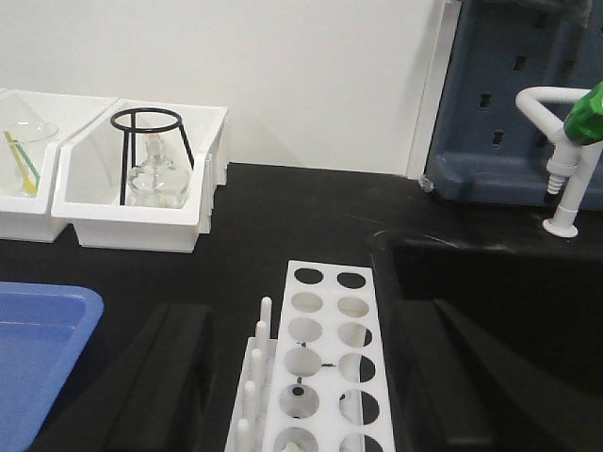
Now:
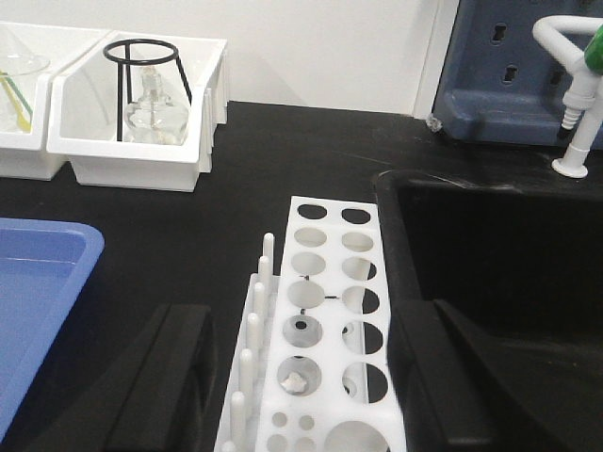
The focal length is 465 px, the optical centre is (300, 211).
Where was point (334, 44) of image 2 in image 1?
[330, 110]
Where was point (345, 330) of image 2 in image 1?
[342, 396]
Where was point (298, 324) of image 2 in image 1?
[295, 390]
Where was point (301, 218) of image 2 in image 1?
[297, 283]
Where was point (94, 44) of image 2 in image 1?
[102, 112]
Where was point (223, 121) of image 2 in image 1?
[223, 182]
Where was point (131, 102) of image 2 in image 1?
[135, 166]
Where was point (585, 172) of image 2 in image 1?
[575, 232]
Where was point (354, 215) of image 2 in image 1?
[350, 279]
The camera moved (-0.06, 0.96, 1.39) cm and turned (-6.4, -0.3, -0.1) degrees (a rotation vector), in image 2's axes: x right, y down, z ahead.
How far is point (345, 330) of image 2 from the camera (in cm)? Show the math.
Match in image 1: (342, 396)
Lens distortion: small
Corrected for the turn = (342, 396) rotated by (6.4, 0.3, 0.1) degrees = (343, 338)
Parallax in y = 338 - 330 = 8 px, too small to triangulate
Depth: about 27.5 cm
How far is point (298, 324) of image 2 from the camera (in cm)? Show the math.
Match in image 1: (295, 390)
Lens distortion: small
Corrected for the turn = (295, 390) rotated by (6.4, 0.3, 0.1) degrees = (297, 333)
Parallax in y = 333 - 324 = 9 px, too small to triangulate
Depth: about 27.5 cm
